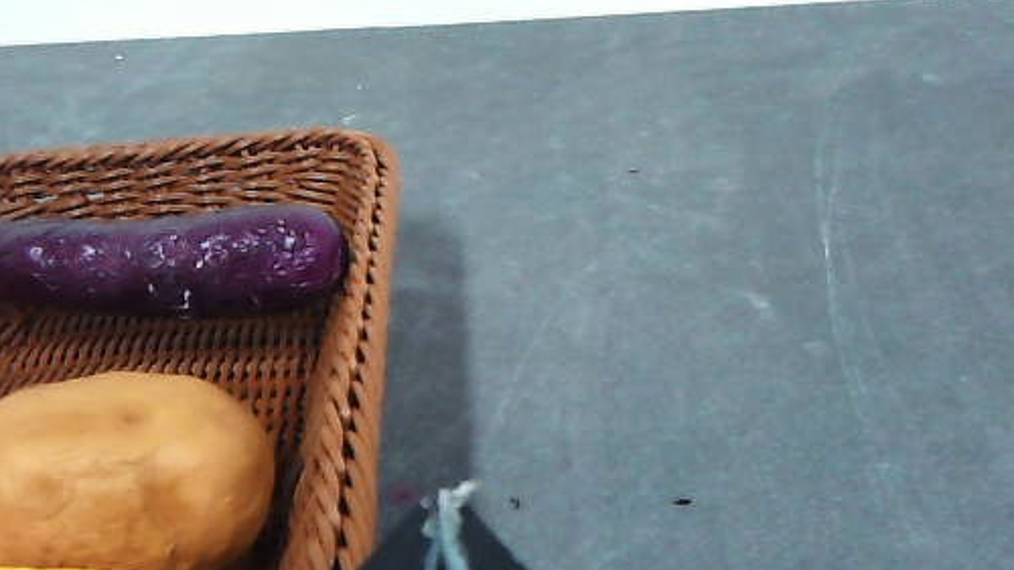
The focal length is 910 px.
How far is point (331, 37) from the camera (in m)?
0.698
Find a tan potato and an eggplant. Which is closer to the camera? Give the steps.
Tan potato: pixel (126, 471), depth ≈ 22.3 cm
Eggplant: pixel (248, 258), depth ≈ 29.8 cm
Compare the depths: 22.3 < 29.8
Closer to the camera: tan potato
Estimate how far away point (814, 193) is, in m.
0.442
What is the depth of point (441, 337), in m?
0.369
